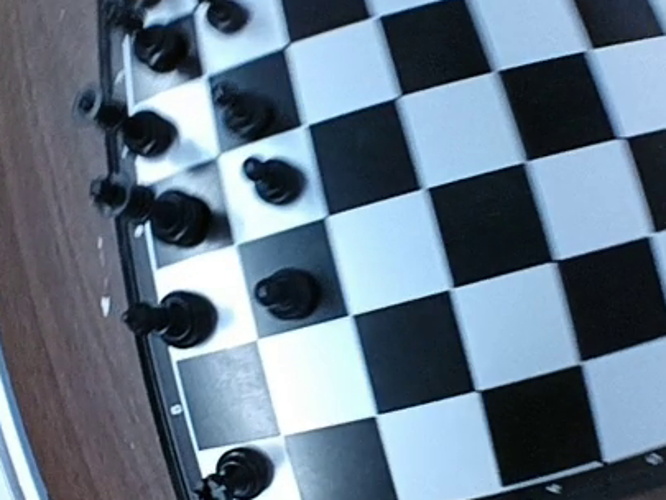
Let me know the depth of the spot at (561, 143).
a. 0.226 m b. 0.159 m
b. 0.159 m
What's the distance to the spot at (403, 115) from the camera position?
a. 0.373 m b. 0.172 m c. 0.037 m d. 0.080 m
b. 0.172 m
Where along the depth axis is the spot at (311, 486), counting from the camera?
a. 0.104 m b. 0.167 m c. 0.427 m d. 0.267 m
b. 0.167 m
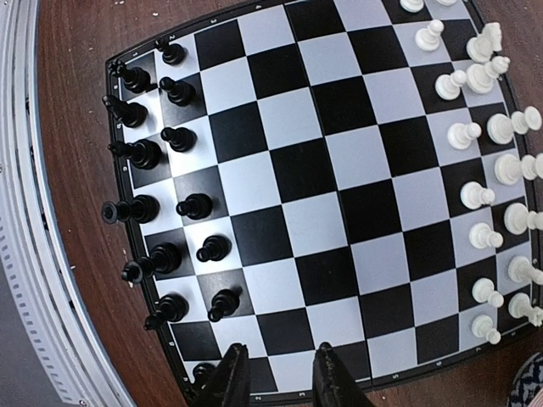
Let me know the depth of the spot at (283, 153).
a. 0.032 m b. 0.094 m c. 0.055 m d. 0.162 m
d. 0.162 m
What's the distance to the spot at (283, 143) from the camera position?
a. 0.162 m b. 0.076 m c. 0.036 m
a. 0.162 m
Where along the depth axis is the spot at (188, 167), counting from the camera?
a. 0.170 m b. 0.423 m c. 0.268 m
a. 0.170 m
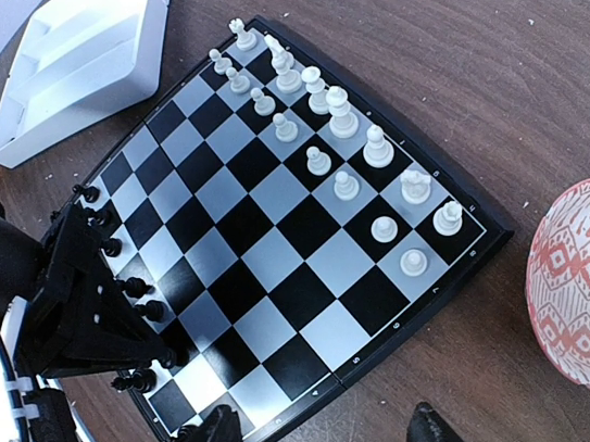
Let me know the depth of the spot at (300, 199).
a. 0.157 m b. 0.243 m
b. 0.243 m
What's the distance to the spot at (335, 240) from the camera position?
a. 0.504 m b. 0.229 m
b. 0.229 m
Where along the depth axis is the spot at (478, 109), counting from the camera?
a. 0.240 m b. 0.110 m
a. 0.240 m
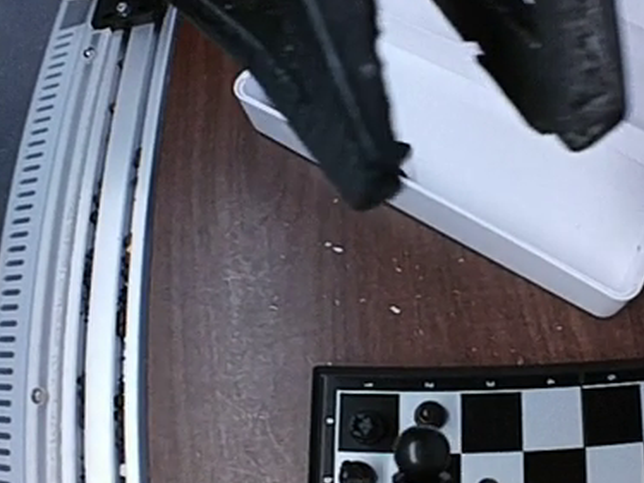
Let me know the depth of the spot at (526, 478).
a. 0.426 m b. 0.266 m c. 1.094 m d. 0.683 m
b. 0.266 m
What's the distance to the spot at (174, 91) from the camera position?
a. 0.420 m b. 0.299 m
a. 0.420 m
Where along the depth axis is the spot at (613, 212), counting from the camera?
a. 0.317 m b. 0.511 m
a. 0.317 m
